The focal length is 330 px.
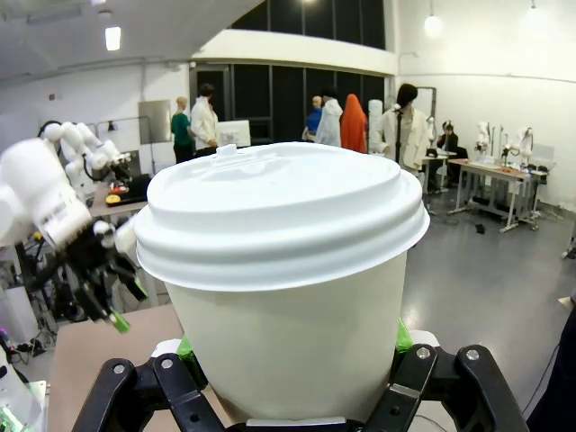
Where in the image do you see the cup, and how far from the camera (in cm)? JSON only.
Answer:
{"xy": [288, 297], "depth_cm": 6.8}

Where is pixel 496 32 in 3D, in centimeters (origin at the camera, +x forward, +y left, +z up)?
(465.7, -403.2, 368.7)

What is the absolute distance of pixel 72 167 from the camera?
229.1cm

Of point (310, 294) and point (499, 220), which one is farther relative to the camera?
point (499, 220)

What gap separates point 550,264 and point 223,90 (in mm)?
6292

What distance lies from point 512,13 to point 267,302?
7076mm

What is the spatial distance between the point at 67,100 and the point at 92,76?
2.076 ft

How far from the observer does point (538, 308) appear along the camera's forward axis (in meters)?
2.078

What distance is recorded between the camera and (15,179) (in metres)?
0.365

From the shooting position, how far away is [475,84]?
18.054 ft

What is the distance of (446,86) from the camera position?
20.307 ft

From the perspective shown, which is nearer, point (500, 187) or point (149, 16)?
point (149, 16)

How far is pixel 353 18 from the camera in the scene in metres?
6.671

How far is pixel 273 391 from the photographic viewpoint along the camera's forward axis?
0.271 ft

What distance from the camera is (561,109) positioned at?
12.948 ft

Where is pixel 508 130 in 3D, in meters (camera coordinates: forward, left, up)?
(5.073, -4.172, 1.765)

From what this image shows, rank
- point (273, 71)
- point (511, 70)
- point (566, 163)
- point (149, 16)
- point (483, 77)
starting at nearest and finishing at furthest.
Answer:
point (149, 16), point (566, 163), point (511, 70), point (483, 77), point (273, 71)

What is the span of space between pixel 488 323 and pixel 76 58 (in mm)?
6310
